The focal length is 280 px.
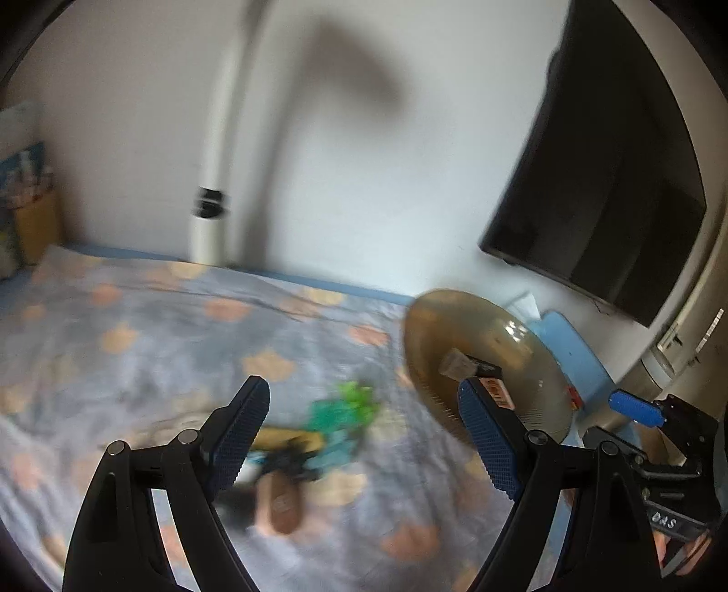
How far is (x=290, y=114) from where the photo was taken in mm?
286

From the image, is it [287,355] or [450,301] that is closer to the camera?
[287,355]

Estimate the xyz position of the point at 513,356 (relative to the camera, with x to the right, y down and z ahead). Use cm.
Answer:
(25.8, 8.8, 41.6)

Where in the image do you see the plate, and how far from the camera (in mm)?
(523,337), 404 mm

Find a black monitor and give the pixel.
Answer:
(605, 181)

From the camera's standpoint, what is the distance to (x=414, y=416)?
29.6cm

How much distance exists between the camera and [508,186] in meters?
0.30

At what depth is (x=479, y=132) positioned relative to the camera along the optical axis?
1.048 feet

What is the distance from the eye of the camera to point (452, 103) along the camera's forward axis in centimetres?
29.2

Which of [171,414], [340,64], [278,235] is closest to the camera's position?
[171,414]

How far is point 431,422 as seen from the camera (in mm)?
296

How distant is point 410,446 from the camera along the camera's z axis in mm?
264

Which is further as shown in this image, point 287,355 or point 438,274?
point 438,274

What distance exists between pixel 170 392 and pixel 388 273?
0.36 meters

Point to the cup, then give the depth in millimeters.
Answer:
(455, 364), 343 millimeters

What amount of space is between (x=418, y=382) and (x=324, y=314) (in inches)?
6.74

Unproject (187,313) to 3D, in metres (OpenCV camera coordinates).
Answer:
(-0.202, 0.010, 0.282)

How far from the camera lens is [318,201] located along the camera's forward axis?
36.9 centimetres

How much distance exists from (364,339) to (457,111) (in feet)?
1.12

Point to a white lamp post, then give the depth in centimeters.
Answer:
(211,218), 27.6 centimeters

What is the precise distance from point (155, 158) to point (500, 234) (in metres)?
0.49
